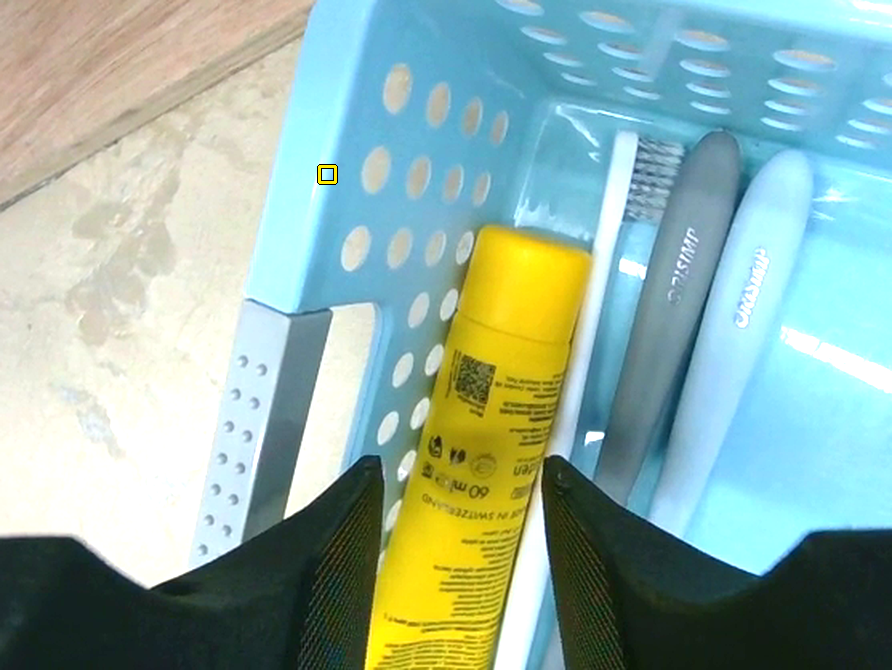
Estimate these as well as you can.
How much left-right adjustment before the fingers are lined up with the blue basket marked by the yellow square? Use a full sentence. To line the gripper up with the blue basket marked by the yellow square, it needs to move 2.1 centimetres left.
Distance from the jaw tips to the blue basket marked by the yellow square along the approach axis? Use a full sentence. The axial distance from the jaws to the blue basket marked by the yellow square is 1.3 centimetres.
